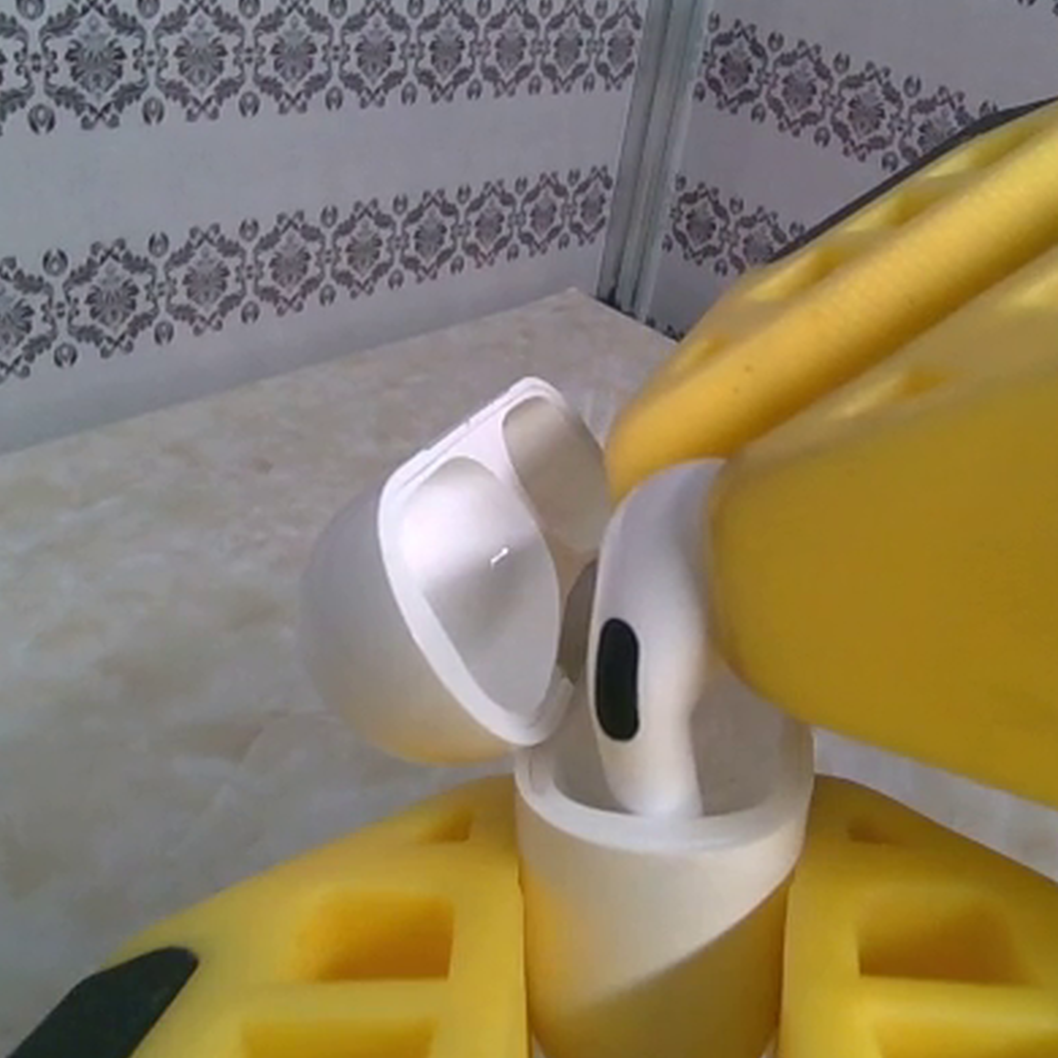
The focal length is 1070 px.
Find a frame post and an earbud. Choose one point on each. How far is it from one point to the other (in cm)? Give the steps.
Frame post: pixel (679, 36), depth ≈ 85.8 cm
Earbud: pixel (652, 660), depth ≈ 7.3 cm
Gap across the image ≈ 34.9 cm
Depth gap = 85.8 - 7.3 = 78.5 cm
Distance = √(gap across the image² + depth gap²) = √(34.9² + 78.5²) = 85.9 cm
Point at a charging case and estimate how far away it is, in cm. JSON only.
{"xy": [660, 934], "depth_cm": 7.0}
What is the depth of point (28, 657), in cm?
46.1
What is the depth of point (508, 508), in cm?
9.1
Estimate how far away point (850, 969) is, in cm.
6.2
